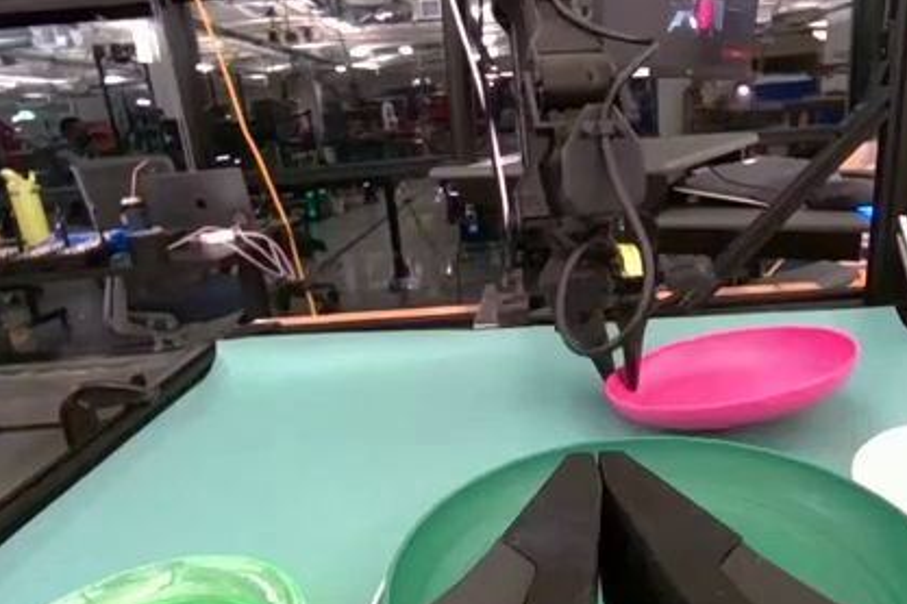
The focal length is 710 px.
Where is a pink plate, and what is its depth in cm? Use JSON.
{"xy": [725, 381], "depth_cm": 60.4}
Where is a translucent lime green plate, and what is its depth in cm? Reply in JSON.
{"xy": [203, 587], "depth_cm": 39.1}
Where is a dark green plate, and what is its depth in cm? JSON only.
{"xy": [808, 516], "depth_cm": 36.8}
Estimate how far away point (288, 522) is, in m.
0.453
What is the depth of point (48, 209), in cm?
232.1
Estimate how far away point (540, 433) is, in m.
0.547
